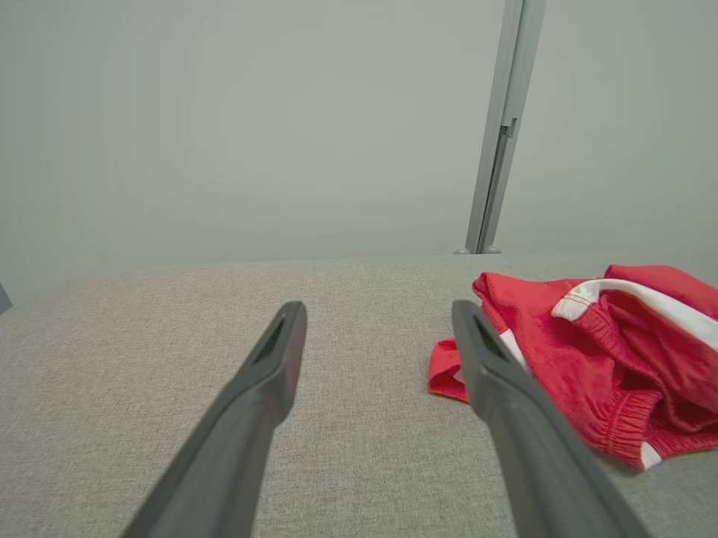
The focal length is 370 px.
nearer item, the point at <392, 158> vs the point at <22, 387> ... the point at <22, 387>
the point at <457, 21> observed depth ... 624 millimeters
the point at <342, 22> to the point at <392, 158> straight line ... 236 millimeters
depth reading for the point at <488, 158> ... 724 millimeters
